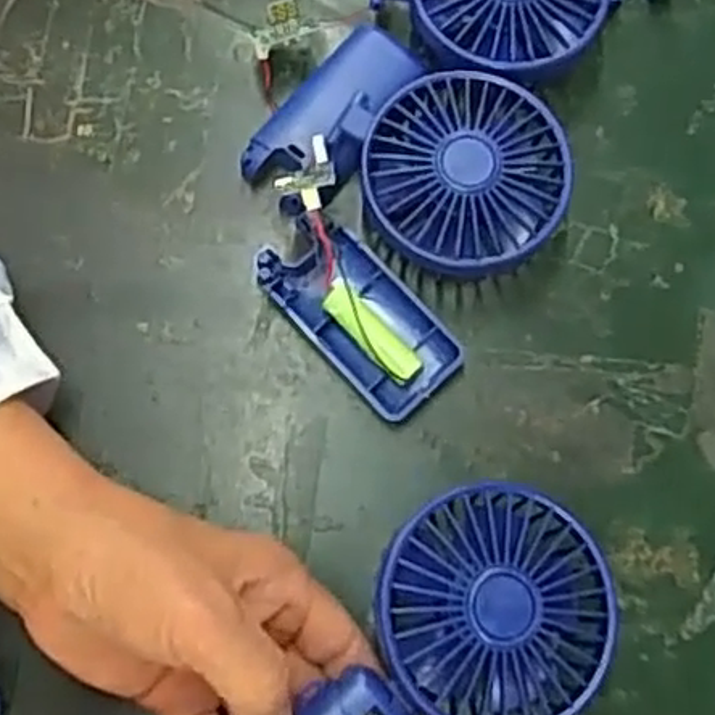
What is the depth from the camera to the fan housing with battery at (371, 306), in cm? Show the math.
Edge pixels: (266, 246), (419, 409)
True size across the view ≈ 9.8 cm
Apparent size = √((419 − 266)² + (409 − 246)²) = 224 px
Focal length ≈ 1000 px
Depth = focal length × true size ÷ apparent size = 1000 × 9.8 ÷ 224 = 43.8 cm
